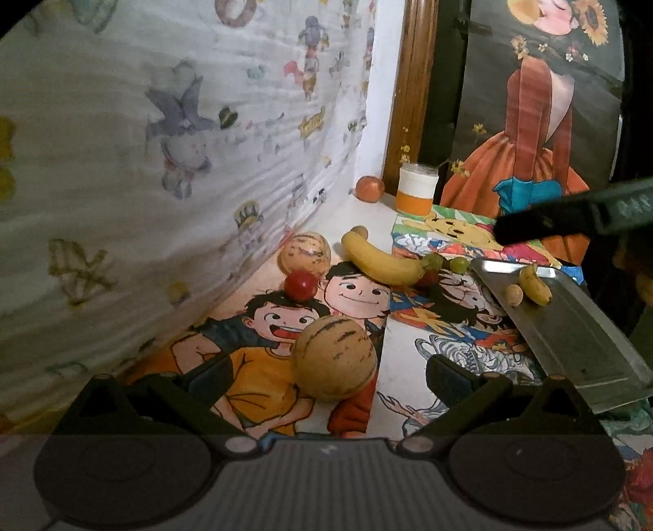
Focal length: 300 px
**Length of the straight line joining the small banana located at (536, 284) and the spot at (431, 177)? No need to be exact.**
Close to 0.32 m.

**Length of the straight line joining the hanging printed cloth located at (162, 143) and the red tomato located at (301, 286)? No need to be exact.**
Close to 0.18 m.

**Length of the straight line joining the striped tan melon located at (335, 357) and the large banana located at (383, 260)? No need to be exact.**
Close to 0.19 m.

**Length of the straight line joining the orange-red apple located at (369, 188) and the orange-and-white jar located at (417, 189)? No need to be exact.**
Close to 0.11 m.

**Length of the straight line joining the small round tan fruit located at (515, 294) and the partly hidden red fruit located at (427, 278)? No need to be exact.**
Close to 0.12 m.

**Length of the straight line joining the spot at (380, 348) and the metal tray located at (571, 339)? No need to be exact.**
Close to 0.25 m.

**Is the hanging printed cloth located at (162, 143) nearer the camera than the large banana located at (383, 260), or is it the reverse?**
Closer: the hanging printed cloth

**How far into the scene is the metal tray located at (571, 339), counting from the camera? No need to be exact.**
Looks like 0.27 m.

